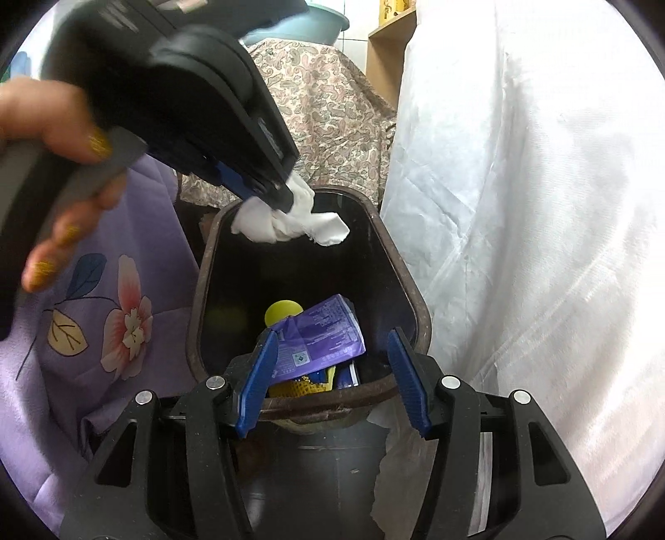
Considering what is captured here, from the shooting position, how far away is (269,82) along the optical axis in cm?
49.1

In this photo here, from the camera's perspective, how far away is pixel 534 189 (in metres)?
0.117

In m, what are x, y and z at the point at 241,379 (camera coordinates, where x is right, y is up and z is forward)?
(-0.032, -0.039, 0.080)

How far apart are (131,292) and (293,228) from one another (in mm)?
208

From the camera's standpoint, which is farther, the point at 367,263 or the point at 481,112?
the point at 367,263

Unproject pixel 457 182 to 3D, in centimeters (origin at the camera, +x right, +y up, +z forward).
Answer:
(14.0, 9.7, 25.0)

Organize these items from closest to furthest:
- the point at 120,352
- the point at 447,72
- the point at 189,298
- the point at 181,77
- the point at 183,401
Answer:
1. the point at 181,77
2. the point at 183,401
3. the point at 120,352
4. the point at 447,72
5. the point at 189,298

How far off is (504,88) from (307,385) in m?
0.419

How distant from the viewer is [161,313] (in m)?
0.302

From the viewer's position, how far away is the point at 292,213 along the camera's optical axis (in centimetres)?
17.7

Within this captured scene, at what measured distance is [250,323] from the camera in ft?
1.230

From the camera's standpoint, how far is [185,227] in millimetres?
761

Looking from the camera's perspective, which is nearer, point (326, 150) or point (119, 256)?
point (119, 256)

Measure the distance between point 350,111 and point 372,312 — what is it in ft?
1.702

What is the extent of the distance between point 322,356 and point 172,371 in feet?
0.703

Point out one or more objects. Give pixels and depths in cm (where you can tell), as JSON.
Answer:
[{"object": "yellow ball", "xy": [283, 312], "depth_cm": 43.8}, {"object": "bin", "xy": [410, 287], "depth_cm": 23.1}, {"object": "torn white paper", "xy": [399, 449]}, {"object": "purple packet", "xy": [320, 337]}, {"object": "tissue", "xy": [291, 224], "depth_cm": 18.3}]

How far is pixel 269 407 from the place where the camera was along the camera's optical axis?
0.503ft

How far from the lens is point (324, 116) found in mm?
570
